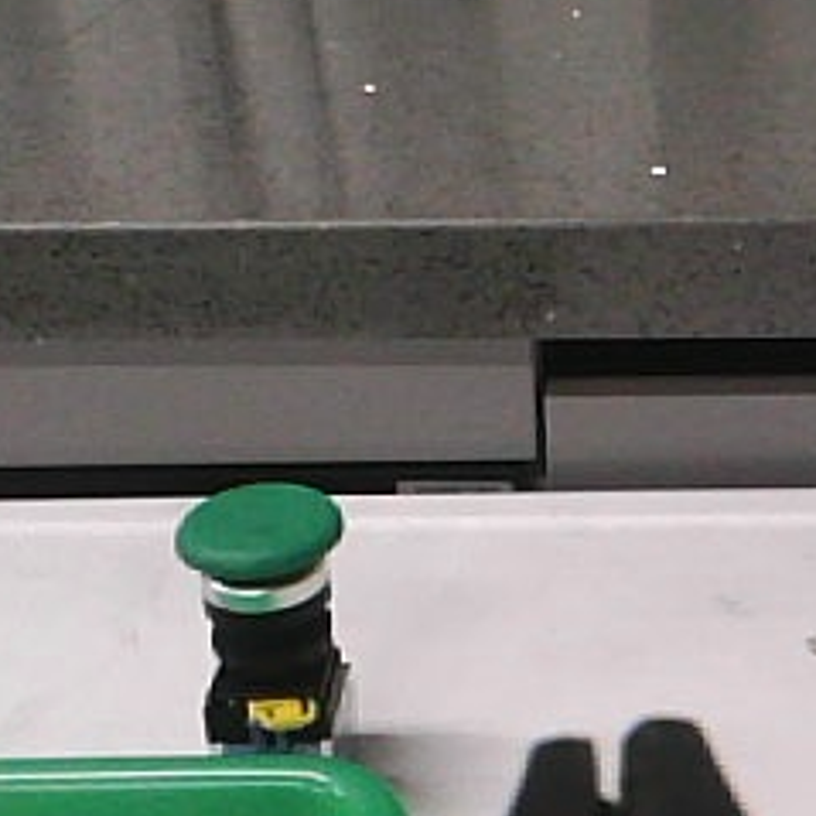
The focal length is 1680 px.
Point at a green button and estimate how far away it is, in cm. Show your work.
Pixel: (264, 530)
Edge pixels: (176, 549), (344, 521)
Size in pixels = sqrt((344 - 176)^2 + (549 - 521)^2) = 170 px
Real size: about 3.8 cm
Depth = focal length * real size / size in pixels = 1680 * 3.8 / 170 = 37.6 cm
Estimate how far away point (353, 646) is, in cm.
48.5
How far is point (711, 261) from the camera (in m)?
0.518
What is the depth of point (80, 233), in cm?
52.0
